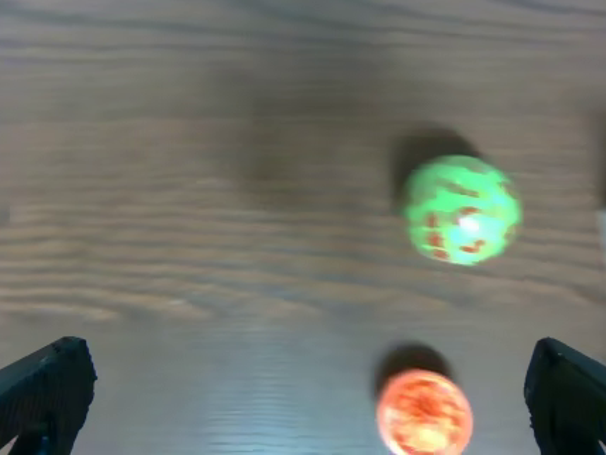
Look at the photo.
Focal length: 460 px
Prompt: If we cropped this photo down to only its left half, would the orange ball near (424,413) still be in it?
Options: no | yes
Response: no

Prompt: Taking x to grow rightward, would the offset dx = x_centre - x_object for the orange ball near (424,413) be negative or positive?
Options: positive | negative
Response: negative

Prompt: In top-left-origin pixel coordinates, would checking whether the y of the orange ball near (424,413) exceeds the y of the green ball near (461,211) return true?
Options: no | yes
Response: yes

